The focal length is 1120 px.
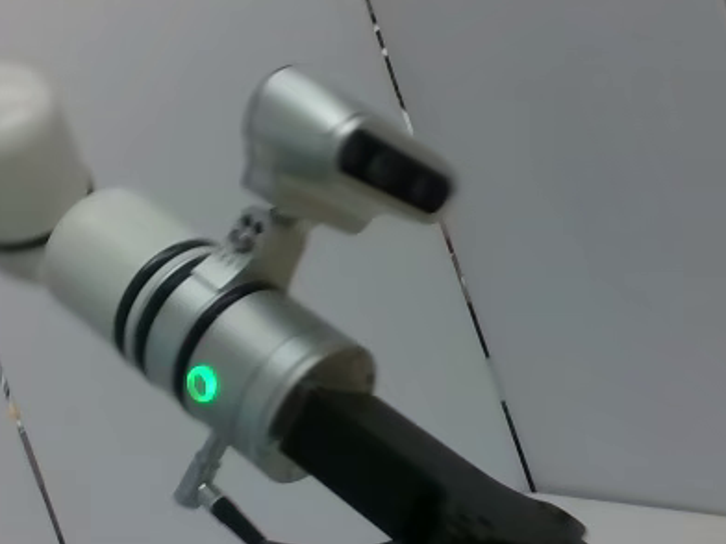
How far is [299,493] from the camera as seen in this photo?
946mm

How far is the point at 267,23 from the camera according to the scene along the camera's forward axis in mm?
959

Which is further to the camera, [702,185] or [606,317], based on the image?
[606,317]

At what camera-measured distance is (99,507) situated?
34.80 inches

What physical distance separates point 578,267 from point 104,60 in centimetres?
40.9

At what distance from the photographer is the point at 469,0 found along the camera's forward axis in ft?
2.827

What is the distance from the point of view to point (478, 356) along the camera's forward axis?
102.0 centimetres

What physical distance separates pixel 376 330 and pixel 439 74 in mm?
226

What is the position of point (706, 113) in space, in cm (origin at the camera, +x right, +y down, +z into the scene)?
(20.5, -9.4, 68.2)

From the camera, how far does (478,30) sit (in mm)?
865

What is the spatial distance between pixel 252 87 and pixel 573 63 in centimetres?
29.4

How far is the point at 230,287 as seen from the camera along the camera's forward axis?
0.463m

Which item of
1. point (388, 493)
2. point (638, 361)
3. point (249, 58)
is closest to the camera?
point (388, 493)

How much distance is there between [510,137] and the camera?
87.3 centimetres

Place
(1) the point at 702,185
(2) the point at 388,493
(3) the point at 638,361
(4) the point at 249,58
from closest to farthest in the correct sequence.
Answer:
(2) the point at 388,493 → (1) the point at 702,185 → (3) the point at 638,361 → (4) the point at 249,58

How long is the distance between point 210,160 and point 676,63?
0.400 meters

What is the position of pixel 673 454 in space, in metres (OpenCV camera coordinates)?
(0.225, 0.133, 0.820)

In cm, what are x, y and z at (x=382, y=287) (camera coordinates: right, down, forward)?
(1.7, 1.4, 98.7)

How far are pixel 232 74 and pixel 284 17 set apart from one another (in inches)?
2.76

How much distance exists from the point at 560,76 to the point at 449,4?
0.452 feet

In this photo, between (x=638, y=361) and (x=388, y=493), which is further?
(x=638, y=361)

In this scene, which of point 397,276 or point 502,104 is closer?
point 502,104

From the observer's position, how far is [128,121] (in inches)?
35.81
